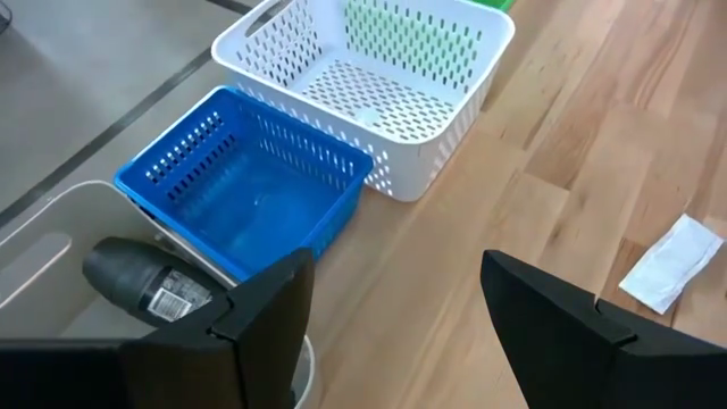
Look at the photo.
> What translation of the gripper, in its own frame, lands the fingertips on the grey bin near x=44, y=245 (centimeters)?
21.1 cm to the left, 4.5 cm down, 10.8 cm forward
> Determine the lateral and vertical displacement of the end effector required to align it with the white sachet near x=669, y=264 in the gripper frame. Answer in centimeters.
19.7 cm to the right, 6.6 cm down
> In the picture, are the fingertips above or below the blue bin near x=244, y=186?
below
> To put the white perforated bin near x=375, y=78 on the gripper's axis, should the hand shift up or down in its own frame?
up
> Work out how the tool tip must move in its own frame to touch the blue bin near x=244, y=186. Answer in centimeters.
11.3 cm to the left, 3.4 cm down, 20.1 cm forward
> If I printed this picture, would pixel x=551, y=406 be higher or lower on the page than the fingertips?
lower
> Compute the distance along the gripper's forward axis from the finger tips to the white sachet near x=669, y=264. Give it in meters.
0.124 m
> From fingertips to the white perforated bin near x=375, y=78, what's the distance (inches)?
11.6 in
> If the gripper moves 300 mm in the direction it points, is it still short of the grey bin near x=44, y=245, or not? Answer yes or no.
no
